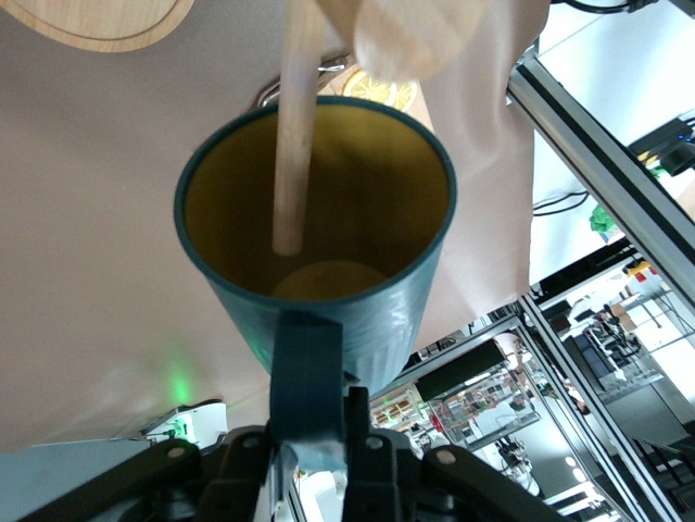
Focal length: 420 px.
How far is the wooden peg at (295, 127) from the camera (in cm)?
12.0
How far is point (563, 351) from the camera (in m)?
1.601
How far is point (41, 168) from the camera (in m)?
0.380
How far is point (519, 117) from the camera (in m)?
0.616
